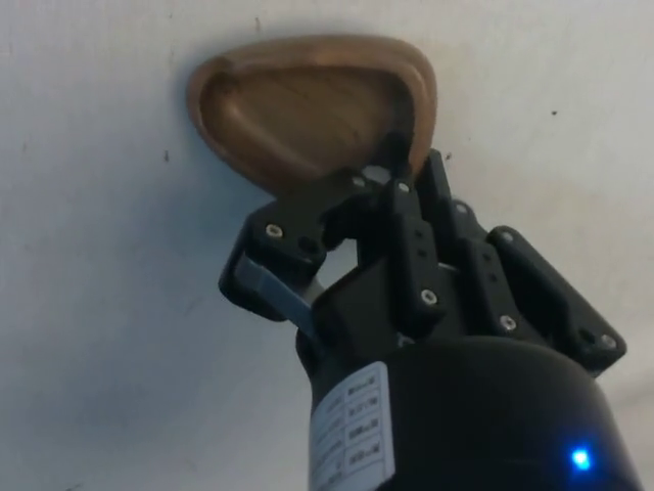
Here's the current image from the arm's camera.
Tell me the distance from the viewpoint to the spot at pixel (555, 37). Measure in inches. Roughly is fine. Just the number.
10
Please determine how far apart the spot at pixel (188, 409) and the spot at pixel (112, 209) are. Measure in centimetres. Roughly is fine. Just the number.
14
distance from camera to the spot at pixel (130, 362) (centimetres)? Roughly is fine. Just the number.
34
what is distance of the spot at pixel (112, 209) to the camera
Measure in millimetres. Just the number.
287
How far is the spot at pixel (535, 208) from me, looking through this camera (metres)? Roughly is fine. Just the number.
0.31
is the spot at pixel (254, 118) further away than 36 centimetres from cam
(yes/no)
No
